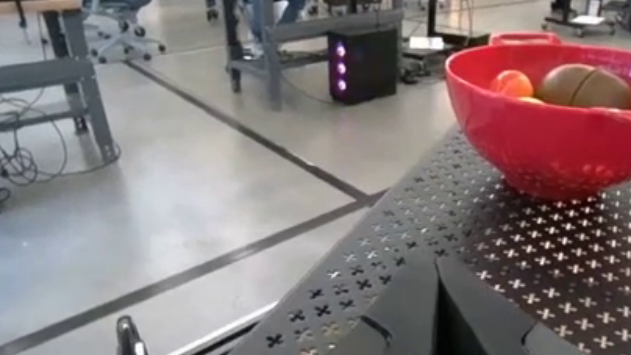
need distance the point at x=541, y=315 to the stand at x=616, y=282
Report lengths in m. Approx. 0.05 m
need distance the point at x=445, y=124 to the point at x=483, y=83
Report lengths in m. Approx. 2.94 m
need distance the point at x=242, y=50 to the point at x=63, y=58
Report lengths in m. Approx. 1.55 m
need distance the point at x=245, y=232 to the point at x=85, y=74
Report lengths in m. Approx. 1.32 m
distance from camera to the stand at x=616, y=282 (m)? Approx. 0.22 m
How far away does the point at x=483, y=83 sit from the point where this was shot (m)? Approx. 0.34 m
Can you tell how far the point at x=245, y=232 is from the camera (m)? Approx. 2.17 m
